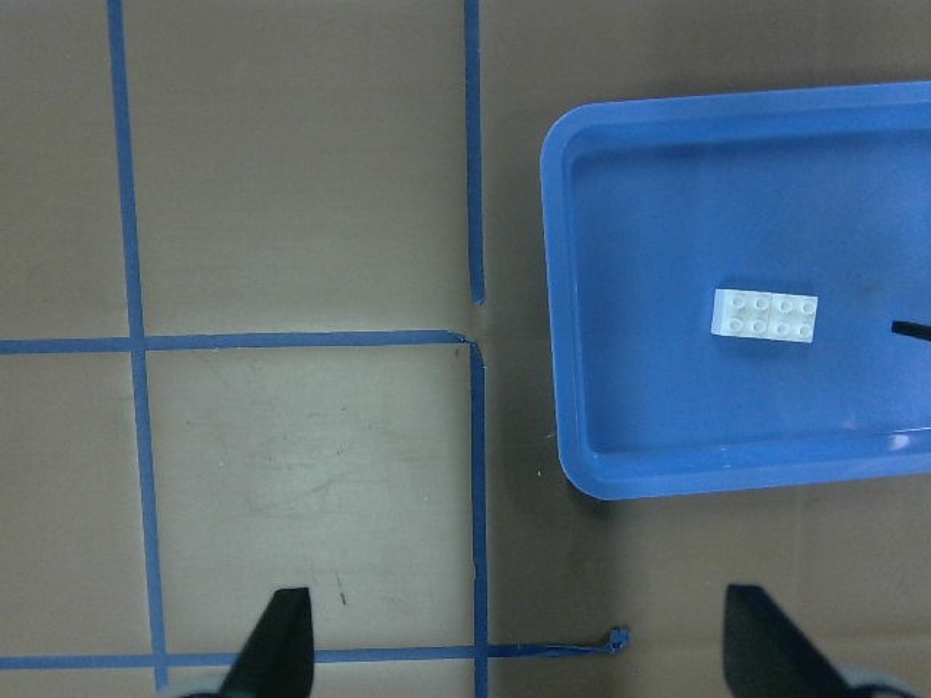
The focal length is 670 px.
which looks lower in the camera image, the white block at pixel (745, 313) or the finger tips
the finger tips
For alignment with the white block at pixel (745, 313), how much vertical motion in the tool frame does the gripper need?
1.9 in up
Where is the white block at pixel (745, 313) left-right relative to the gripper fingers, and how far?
6.9 in to the right
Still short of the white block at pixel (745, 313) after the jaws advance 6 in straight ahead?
yes
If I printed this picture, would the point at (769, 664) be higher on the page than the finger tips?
no
